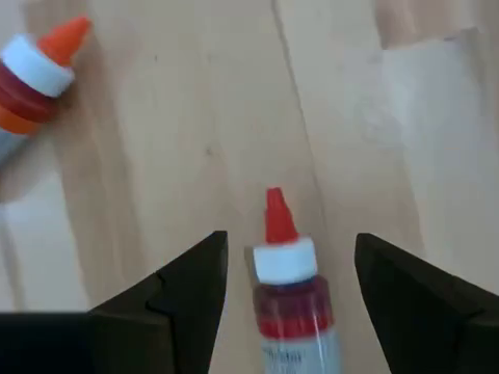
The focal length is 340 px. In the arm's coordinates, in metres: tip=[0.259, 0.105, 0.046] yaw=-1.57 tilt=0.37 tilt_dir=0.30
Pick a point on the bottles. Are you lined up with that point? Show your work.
Bottles: pixel (286, 286)
Going straight down, the gripper lands at: (295, 228)
Gap right in the picture ≈ -0.004 m
Gap up in the picture ≈ -0.023 m
Picture right, in the arm's axes = (cos(yaw), sin(yaw)) = (cos(-1.57), sin(-1.57)) = (0.001, -1.000)
Picture up, in the arm's axes = (-sin(yaw), cos(yaw)) = (1.000, 0.001)
Move = gap right * picture right + gap up * picture up = -0.004 * (0.001, -1.000) + (-0.023) * (1.000, 0.001) = (-0.023, 0.004) m
Goal = tip + move = (0.259, 0.105) + (-0.023, 0.004) = (0.236, 0.109) m
Distance to move = sqrt((-0.023)^2 + 0.004^2) = 0.023 m
Lined up (within 0.02 m)? 0.023 >= 0.02, so no
